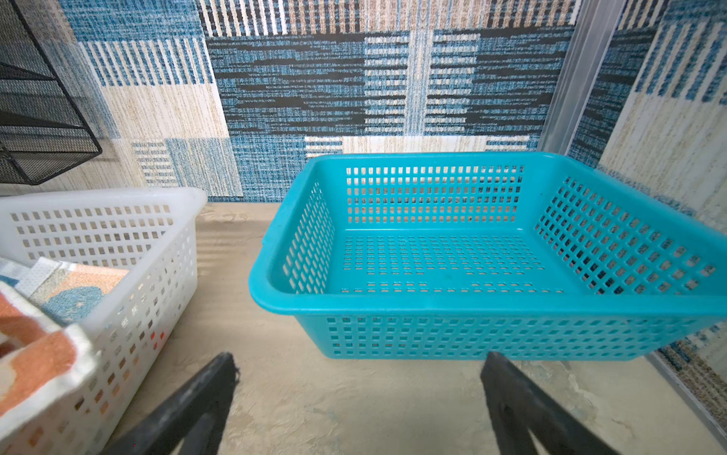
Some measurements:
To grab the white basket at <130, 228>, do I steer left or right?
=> left
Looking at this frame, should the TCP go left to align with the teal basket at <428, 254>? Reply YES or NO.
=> NO
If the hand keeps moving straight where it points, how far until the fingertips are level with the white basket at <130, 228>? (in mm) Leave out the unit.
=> 197
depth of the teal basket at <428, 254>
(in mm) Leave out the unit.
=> 344
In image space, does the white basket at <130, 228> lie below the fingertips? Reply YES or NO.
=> NO
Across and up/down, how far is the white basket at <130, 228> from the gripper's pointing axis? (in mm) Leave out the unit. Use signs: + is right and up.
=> [-256, -47]
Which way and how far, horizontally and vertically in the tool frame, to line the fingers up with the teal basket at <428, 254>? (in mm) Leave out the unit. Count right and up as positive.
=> [95, -102]
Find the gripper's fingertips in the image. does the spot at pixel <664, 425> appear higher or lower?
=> lower
